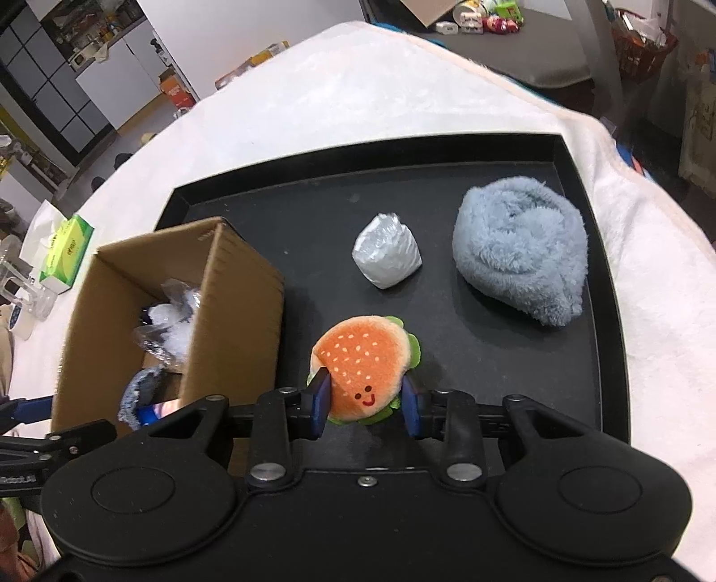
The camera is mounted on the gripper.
| the spot at pixel <180, 122> depth (millimetres) | 547 |
| nearer to lens (the spot at pixel <600, 507> / the spot at pixel <401, 196>) | spot at pixel <600, 507> |
| distance between the spot at pixel <180, 122> and the spot at pixel <278, 39> (millimetres) | 1052 |
| straight-line distance the spot at pixel <616, 315> to the spot at pixel <548, 375> (millimetres) | 61 |
| the spot at pixel <278, 39> distance from viewpoint (millimetres) | 1186 |
| distance from the spot at pixel <600, 507> to the spot at pixel <565, 52> (millimetres) | 683 |
| farther target (the spot at pixel <548, 375>, the spot at pixel <565, 52>) | spot at pixel <565, 52> |
